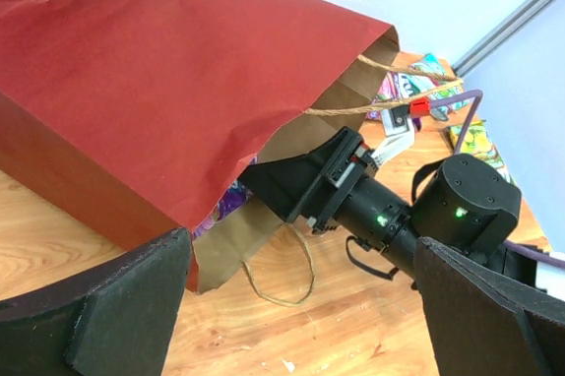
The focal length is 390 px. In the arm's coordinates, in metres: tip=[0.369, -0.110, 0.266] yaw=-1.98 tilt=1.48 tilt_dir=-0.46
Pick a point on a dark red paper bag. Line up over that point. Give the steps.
Dark red paper bag: pixel (137, 80)
Going straight down, the gripper lands at: (168, 352)
Offset right in the picture ~ -0.084 m
Offset up in the picture ~ 0.143 m
Picture right, in the arm's axes = (cos(yaw), sin(yaw)) = (cos(-1.98), sin(-1.98)) = (-0.398, -0.917)
Picture up, in the arm's axes = (-sin(yaw), cos(yaw)) = (0.917, -0.398)
Move = offset right * picture right + offset up * picture up = -0.084 * (-0.398, -0.917) + 0.143 * (0.917, -0.398) = (0.165, 0.020) m
Goal = tip + move = (0.369, -0.110) + (0.165, 0.020) = (0.534, -0.090) m
Length of the move = sqrt(0.165**2 + 0.020**2) = 0.166 m
Already lined up (within 0.02 m)? 0.166 >= 0.02, so no
